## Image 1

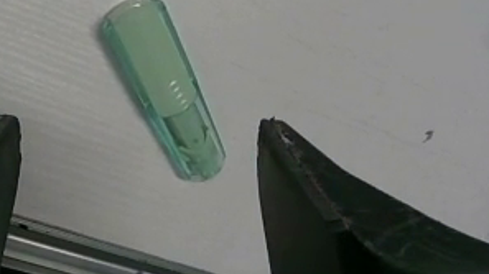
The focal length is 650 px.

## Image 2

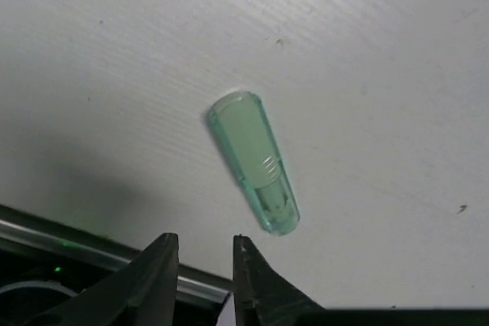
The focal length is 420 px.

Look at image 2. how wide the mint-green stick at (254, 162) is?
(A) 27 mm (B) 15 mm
A
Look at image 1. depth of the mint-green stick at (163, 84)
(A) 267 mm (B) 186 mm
A
